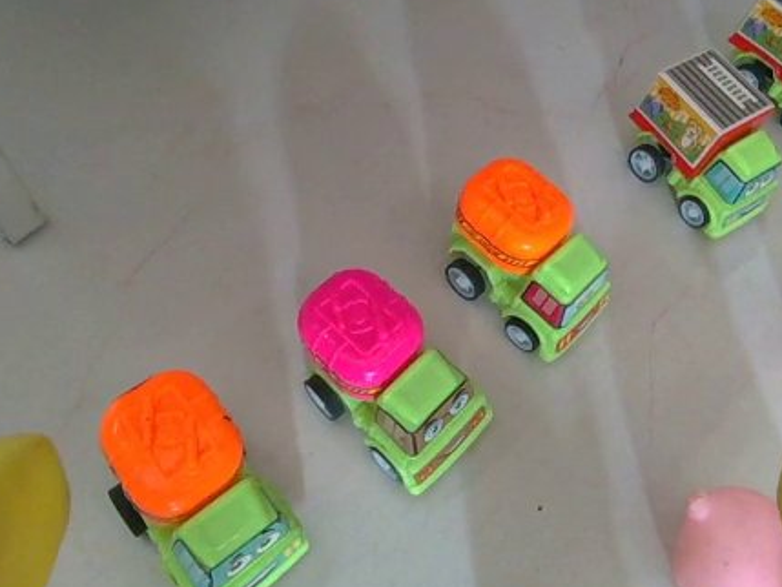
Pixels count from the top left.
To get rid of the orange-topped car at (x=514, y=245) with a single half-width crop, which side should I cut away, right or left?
right
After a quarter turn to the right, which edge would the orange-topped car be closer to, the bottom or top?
bottom
